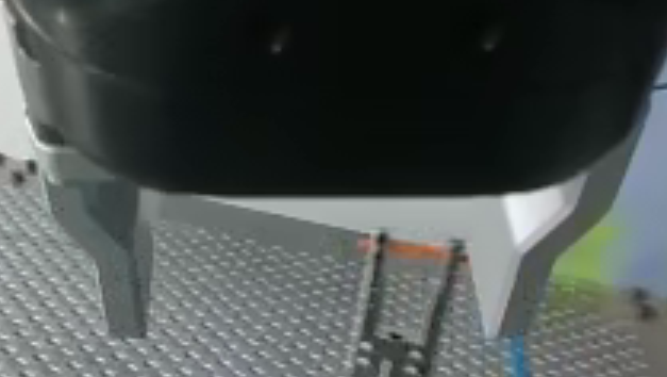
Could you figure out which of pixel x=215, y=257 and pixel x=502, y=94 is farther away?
pixel x=215, y=257

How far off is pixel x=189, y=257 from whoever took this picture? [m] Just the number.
0.699

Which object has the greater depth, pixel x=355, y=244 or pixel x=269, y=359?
pixel x=355, y=244

